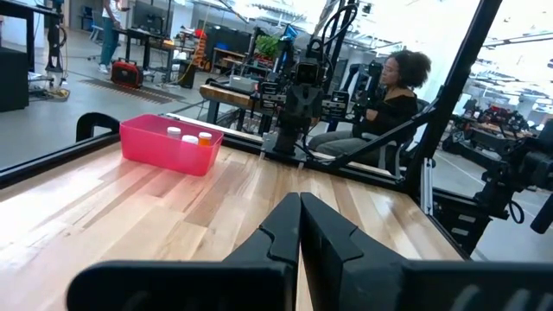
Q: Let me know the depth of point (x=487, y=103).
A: 411.1 cm
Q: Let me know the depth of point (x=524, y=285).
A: 3.5 cm
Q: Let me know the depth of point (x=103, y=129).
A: 61.9 cm
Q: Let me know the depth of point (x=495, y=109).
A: 407.4 cm
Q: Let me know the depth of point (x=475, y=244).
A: 77.9 cm
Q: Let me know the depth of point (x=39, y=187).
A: 39.6 cm
